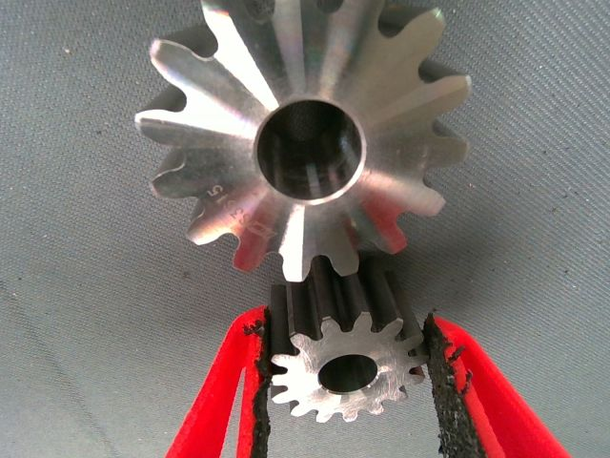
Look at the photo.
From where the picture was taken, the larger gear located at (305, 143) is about 8.4 centimeters away.
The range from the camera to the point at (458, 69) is 8.2 centimeters.
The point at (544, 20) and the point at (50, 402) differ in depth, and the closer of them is the point at (544, 20).
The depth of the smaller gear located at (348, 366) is 9.7 centimeters.
